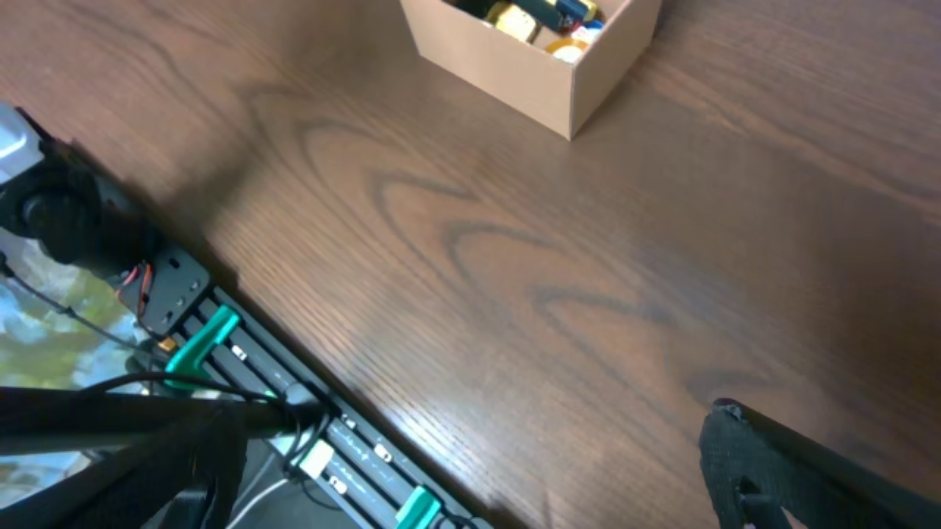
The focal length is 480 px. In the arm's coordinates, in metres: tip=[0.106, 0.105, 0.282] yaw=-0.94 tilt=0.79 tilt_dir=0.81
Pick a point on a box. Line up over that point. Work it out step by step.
Box: at (553, 88)
Going straight down, the gripper lands at: (532, 436)
Gap right in the picture ≈ 0.030 m
Gap up in the picture ≈ 0.268 m
Picture right, in the arm's axes = (cos(yaw), sin(yaw)) = (cos(-0.94), sin(-0.94)) = (0.590, -0.808)
Picture up, in the arm's axes = (-sin(yaw), cos(yaw)) = (0.808, 0.590)
Move = gap right · picture right + gap up · picture up = 0.030 · (0.590, -0.808) + 0.268 · (0.808, 0.590) = (0.234, 0.134) m
New position = tip + move = (0.106, 0.105) + (0.234, 0.134) = (0.340, 0.239) m
Distance to move = √(0.234² + 0.134²) = 0.270 m
Lined up before the move (within 0.02 m)? 0.270 ≥ 0.02, so no
